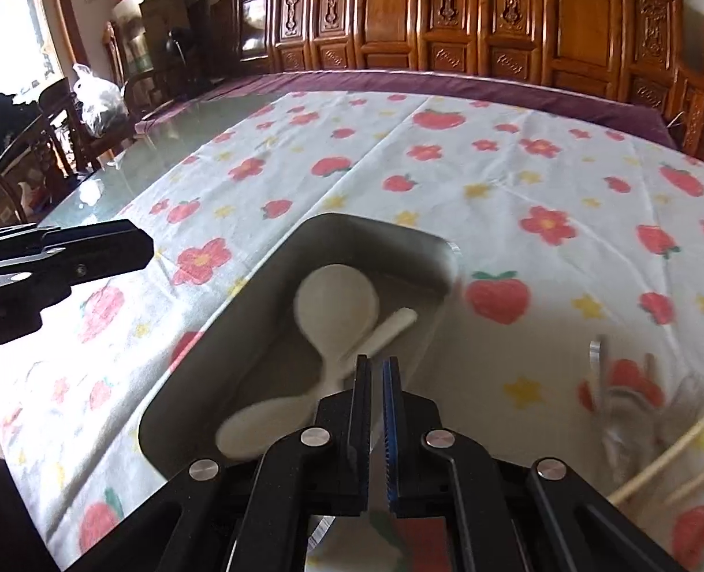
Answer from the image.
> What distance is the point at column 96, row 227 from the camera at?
143 mm.
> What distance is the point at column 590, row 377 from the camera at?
191 mm.
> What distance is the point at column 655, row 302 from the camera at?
214 mm.
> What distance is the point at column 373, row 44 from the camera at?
1125 mm.
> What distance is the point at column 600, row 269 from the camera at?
248 mm.
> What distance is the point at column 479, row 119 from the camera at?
469 mm.
